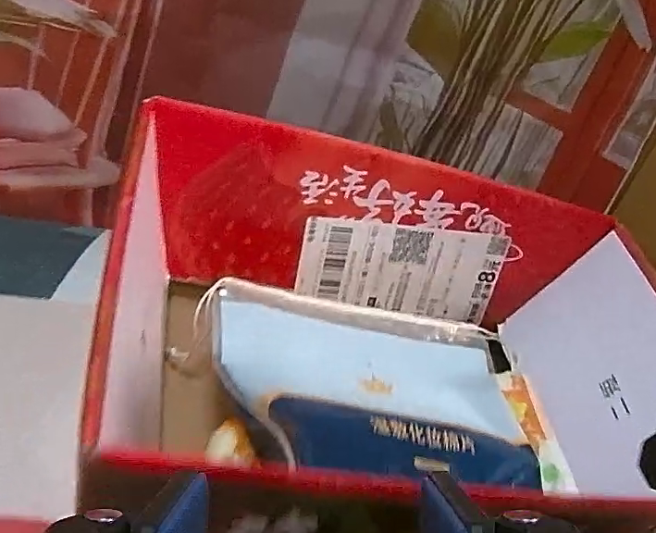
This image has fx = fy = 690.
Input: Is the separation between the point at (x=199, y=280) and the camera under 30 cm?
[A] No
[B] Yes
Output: A
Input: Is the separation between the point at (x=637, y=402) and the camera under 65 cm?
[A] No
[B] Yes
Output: B
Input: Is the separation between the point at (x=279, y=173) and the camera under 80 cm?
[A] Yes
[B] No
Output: A
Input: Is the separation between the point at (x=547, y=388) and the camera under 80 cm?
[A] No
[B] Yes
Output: B
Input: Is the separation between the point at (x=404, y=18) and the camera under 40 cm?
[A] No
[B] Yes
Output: A
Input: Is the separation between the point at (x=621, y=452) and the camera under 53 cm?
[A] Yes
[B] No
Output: A
